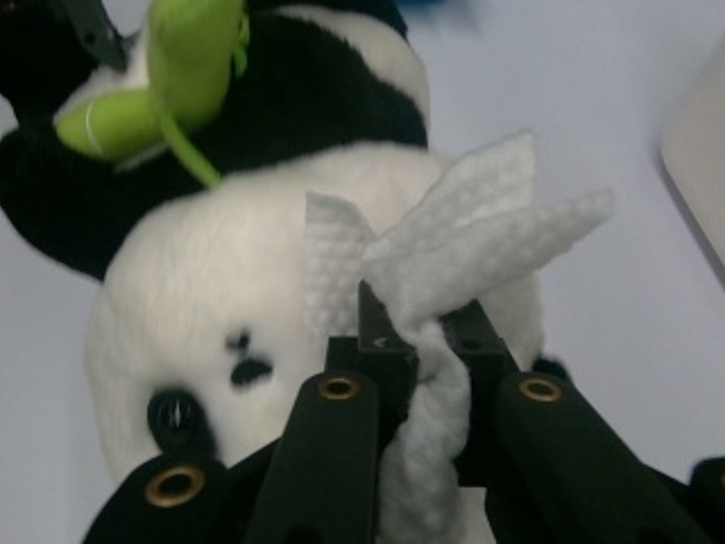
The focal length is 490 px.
how far away is the wipe near 447,273 from point 413,295 0.3 in
What's the straight distance from point 533,230 over to point 483,28? 10.8 in
Can you tell how far the wipe near 447,273 is from the camera? 3.5 in
Between point 139,350 and point 372,359, what's the distance? 2.5 in
Tell me the distance from the viewpoint to point 372,359. 3.0 in
Is distance camera to point 662,39 smaller than 9.6 in? No
Next, the distance between point 662,39 and point 225,143. 12.2 in
Checking: how far is point 139,350 from my camera right now? 4.4 in
